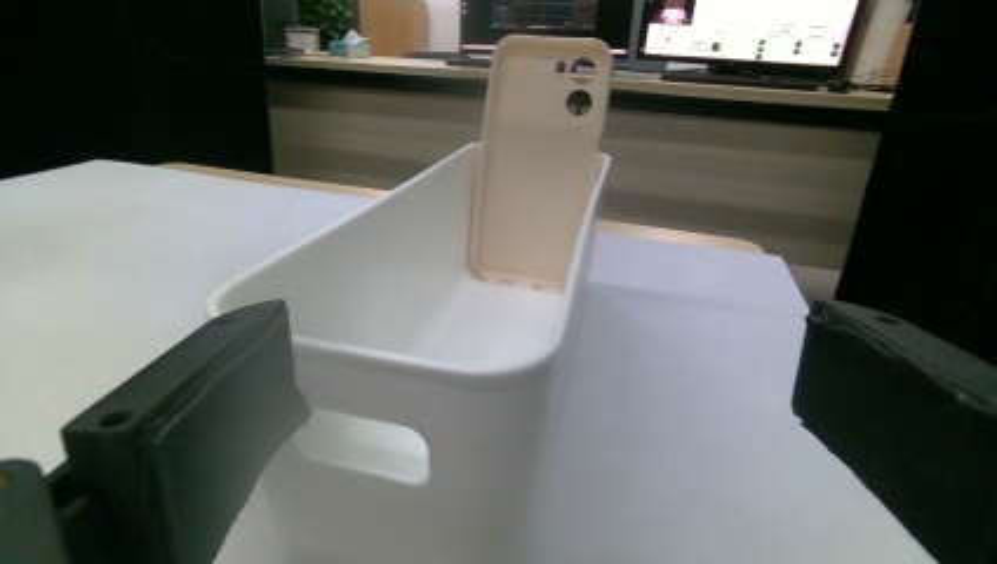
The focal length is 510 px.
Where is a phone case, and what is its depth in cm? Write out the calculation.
Location: (542, 151)
Edge pixels: (521, 283), (555, 38)
Size in the image = sqrt((555 - 521)^2 + (283 - 38)^2) = 247 px
Real size: about 16.9 cm
Depth = focal length * real size / size in the image = 510 * 16.9 / 247 = 34.9 cm
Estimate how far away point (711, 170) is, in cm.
148.3
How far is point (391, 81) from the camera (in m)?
1.255
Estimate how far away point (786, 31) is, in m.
1.516
